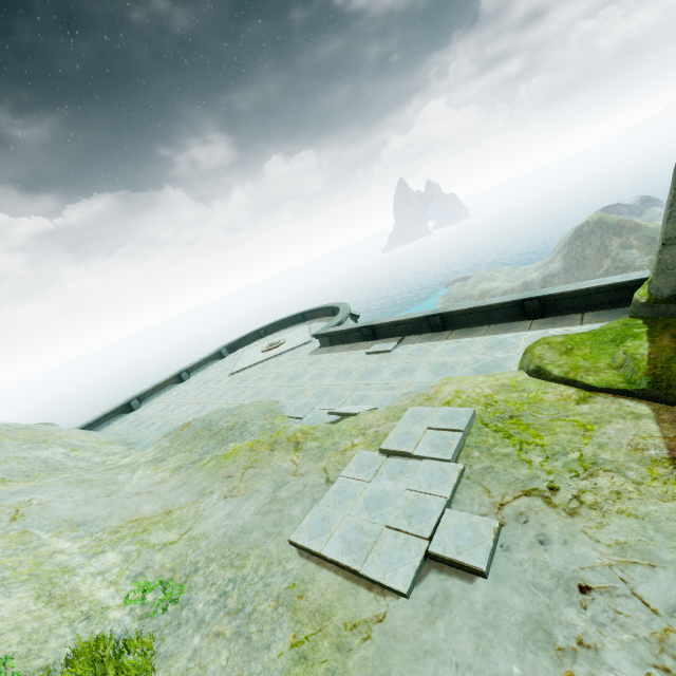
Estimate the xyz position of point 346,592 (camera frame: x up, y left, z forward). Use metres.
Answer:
(-3.61, -0.13, 4.80)

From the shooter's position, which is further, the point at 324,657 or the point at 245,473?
the point at 245,473

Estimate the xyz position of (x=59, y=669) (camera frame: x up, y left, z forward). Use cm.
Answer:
(-476, 400, 486)

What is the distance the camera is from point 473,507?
5305 mm

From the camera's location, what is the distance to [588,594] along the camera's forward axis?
12.3ft

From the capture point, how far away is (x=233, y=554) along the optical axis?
20.5 ft

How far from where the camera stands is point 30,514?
26.6 feet

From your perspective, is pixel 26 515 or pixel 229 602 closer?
pixel 229 602

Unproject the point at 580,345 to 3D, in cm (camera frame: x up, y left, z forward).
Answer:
(-19, -574, 801)

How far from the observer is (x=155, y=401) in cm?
2255

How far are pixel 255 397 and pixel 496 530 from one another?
12665mm

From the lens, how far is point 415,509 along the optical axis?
5.49 m

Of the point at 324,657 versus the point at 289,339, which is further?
the point at 289,339

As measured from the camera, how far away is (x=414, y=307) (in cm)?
6041

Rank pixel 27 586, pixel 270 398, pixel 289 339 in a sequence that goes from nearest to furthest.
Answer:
1. pixel 27 586
2. pixel 270 398
3. pixel 289 339

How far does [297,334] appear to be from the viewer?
24.9 metres

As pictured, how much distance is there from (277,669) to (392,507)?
2.59 meters

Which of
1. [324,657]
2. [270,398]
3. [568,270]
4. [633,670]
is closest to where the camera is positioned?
[633,670]

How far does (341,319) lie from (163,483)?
13.0 m

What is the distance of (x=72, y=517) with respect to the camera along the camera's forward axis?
27.2 feet

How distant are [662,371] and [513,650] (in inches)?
209

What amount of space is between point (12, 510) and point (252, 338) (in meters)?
21.6

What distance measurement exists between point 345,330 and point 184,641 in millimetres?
13890
